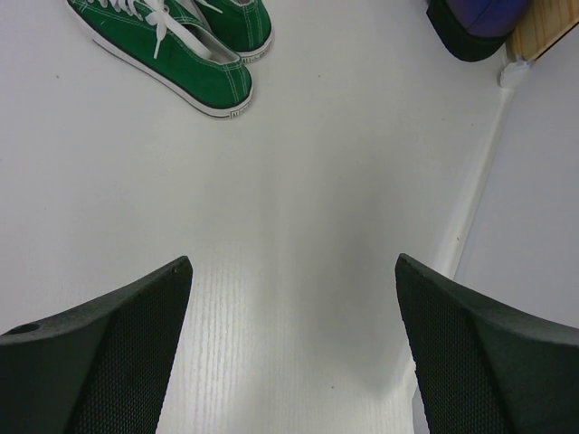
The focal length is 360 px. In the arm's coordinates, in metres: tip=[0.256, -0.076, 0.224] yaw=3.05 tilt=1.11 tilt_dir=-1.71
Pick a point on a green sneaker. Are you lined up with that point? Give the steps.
Green sneaker: pixel (156, 35)
Going straight down, the gripper lands at: (277, 284)
Offset right in the image ≈ -0.119 m
Offset up in the image ≈ 0.235 m
Image right, in the arm's axes = (cos(yaw), sin(yaw)) = (cos(3.05), sin(3.05)) = (-0.996, 0.091)
Image up, in the arm's axes = (-sin(yaw), cos(yaw)) = (-0.091, -0.996)
Move = offset right × image right + offset up × image up = -0.119 × (-0.996, 0.091) + 0.235 × (-0.091, -0.996) = (0.097, -0.245) m
Target = tip + move = (0.256, -0.076) + (0.097, -0.245) = (0.353, -0.321) m
Distance to move = √(0.097² + (-0.245)²) = 0.264 m
Lined up (within 0.02 m)? 0.264 ≥ 0.02, so no
